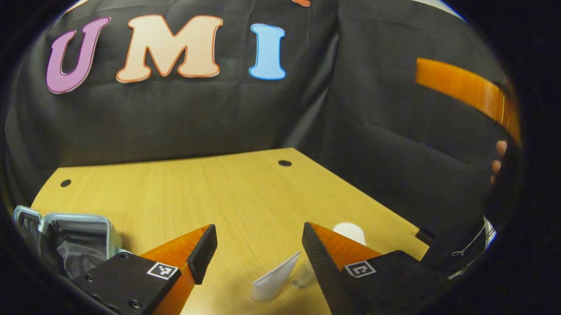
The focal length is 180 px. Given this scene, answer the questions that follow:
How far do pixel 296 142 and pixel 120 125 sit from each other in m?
0.73

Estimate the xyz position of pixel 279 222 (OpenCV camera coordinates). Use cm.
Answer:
(0.1, 16.4, 37.1)

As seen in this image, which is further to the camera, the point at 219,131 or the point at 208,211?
the point at 219,131

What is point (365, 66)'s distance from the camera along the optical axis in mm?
749

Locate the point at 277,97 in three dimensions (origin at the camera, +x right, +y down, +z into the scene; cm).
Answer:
(-0.9, -28.0, 69.2)

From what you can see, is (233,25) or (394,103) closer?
(233,25)

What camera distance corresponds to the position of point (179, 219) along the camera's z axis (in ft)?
1.03

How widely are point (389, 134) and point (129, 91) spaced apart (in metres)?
1.06

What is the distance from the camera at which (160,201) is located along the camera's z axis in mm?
349

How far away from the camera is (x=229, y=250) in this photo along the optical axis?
27.4 cm

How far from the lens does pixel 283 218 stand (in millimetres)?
383

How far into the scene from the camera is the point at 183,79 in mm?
452

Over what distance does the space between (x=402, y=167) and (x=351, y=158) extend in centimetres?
29.0

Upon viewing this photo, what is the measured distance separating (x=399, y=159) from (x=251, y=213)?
0.73 m

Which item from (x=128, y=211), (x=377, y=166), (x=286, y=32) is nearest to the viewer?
(x=128, y=211)

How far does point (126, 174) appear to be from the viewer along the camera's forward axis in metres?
0.40

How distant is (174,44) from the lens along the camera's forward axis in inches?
14.40

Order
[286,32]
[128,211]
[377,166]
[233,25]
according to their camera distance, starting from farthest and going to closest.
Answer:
[377,166], [286,32], [233,25], [128,211]

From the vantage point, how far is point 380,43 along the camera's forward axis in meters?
0.64

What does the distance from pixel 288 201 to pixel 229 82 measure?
0.48 m

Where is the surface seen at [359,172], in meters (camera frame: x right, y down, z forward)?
(0.429, 0.093, 0.880)

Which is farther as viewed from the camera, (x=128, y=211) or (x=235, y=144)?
(x=235, y=144)

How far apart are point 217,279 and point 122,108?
597 mm
